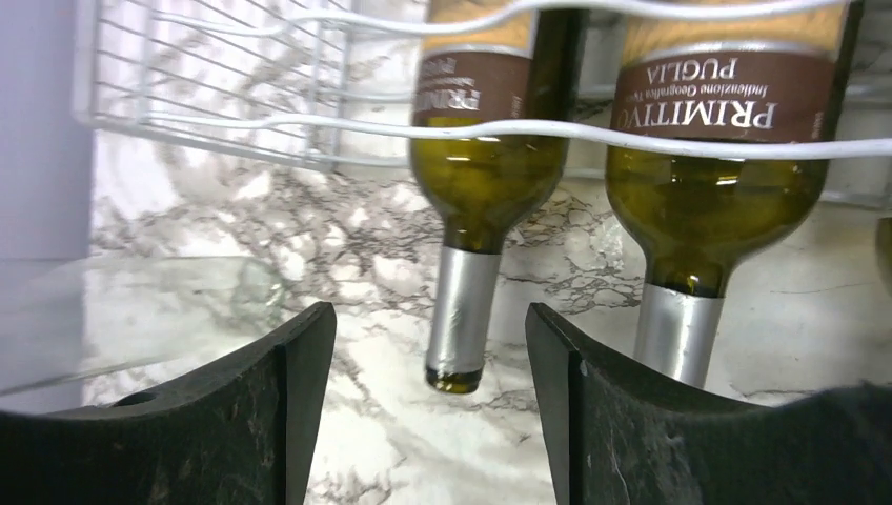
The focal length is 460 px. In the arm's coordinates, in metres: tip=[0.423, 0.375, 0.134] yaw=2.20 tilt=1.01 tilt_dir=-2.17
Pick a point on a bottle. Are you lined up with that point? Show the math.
Bottle: pixel (500, 73)
Spot straight below the gripper: (539, 298)
Offset right in the image ≈ 0.011 m, ignoring height (the point only appears left of the landing spot because of the viewpoint)
Offset up in the image ≈ 0.091 m
Image right, in the arm's axes = (cos(yaw), sin(yaw)) = (cos(2.20), sin(2.20)) = (-0.589, 0.808)
Image up, in the arm's axes = (-sin(yaw), cos(yaw)) = (-0.808, -0.589)
Move = offset right × image right + offset up × image up = 0.011 × (-0.589, 0.808) + 0.091 × (-0.808, -0.589) = (-0.080, -0.045) m
Target = tip + move = (0.423, 0.375) + (-0.080, -0.045) = (0.343, 0.330) m
Length of the move = √((-0.080)² + (-0.045)²) = 0.092 m
Lined up (within 0.02 m)? 0.092 ≥ 0.02, so no
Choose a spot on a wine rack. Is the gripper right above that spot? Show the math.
Wine rack: pixel (270, 49)
Spot straight below the gripper: (539, 298)
Offset right in the image ≈ -0.202 m
Offset up in the image ≈ 0.186 m
Image right, in the arm's axes = (cos(yaw), sin(yaw)) = (cos(2.20), sin(2.20)) = (-0.589, 0.808)
Image up, in the arm's axes = (-sin(yaw), cos(yaw)) = (-0.808, -0.589)
Move = offset right × image right + offset up × image up = -0.202 × (-0.589, 0.808) + 0.186 × (-0.808, -0.589) = (-0.031, -0.273) m
Target = tip + move = (0.423, 0.375) + (-0.031, -0.273) = (0.392, 0.102) m
Length of the move = √((-0.031)² + (-0.273)²) = 0.275 m
Lined up (within 0.02 m)? 0.275 ≥ 0.02, so no
